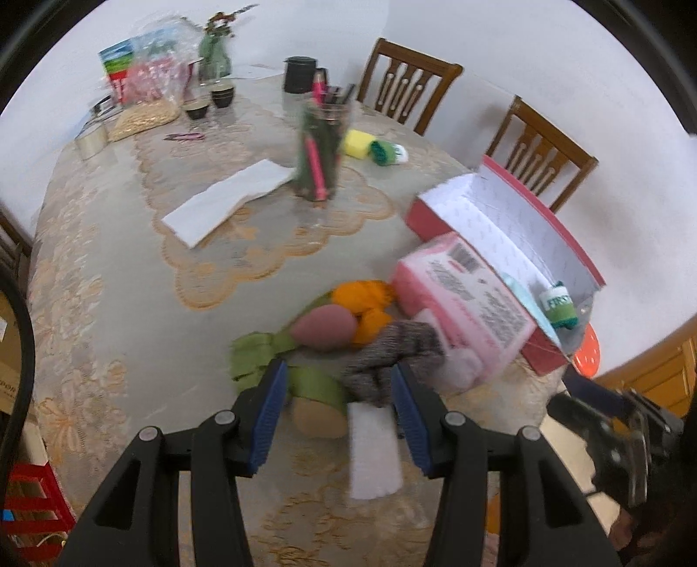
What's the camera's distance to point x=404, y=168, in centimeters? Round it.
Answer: approx. 42 centimeters
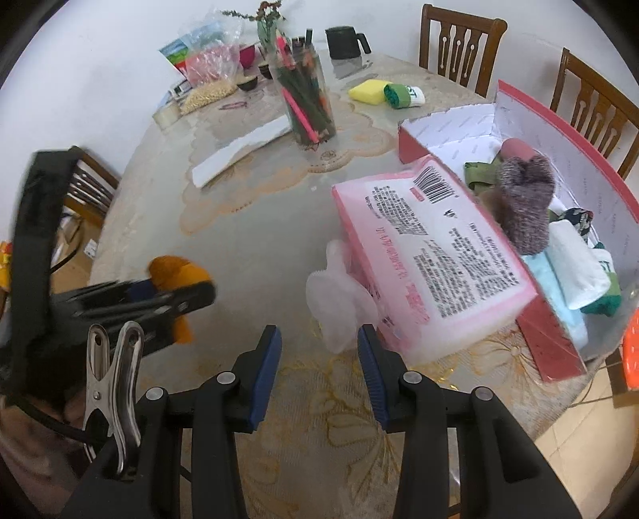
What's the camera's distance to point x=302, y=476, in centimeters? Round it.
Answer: approx. 13 centimeters
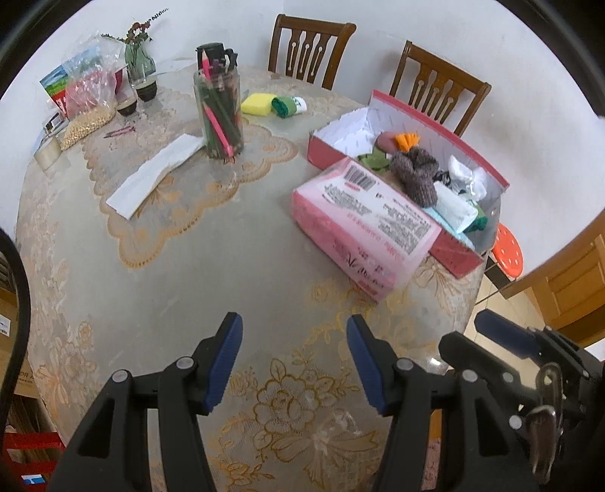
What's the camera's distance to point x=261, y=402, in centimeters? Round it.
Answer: approx. 18 centimeters
